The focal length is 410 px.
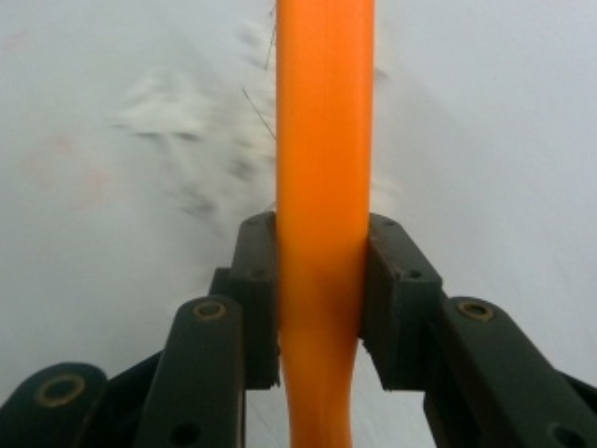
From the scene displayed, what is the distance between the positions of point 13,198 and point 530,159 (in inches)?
11.65

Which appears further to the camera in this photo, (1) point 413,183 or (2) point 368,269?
(1) point 413,183

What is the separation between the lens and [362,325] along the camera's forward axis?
96 millimetres

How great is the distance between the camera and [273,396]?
0.668ft

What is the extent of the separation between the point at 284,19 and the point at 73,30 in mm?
220

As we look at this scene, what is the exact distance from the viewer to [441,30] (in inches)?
10.25

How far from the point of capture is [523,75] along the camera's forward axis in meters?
0.258

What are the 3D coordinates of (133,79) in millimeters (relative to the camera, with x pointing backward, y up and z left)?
(-237, 87, 99)

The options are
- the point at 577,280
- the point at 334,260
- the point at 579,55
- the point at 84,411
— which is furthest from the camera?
the point at 579,55

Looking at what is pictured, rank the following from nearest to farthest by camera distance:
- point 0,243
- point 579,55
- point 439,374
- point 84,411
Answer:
point 84,411, point 439,374, point 0,243, point 579,55

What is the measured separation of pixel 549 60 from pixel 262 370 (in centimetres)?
28.0

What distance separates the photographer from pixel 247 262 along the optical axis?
0.271 feet

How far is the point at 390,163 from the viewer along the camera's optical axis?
0.237m

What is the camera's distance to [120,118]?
0.231 m

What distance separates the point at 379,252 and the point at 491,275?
168 mm

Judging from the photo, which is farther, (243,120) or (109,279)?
(243,120)

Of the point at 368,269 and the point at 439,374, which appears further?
the point at 368,269

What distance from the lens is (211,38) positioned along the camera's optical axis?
247 mm

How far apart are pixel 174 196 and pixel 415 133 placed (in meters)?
0.144

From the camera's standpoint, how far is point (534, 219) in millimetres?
237

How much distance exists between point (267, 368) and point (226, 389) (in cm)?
2.7

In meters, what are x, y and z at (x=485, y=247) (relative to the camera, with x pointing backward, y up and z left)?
(-0.231, -0.013, -0.104)

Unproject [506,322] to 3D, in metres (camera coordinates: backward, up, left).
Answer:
(-0.070, -0.017, -0.035)
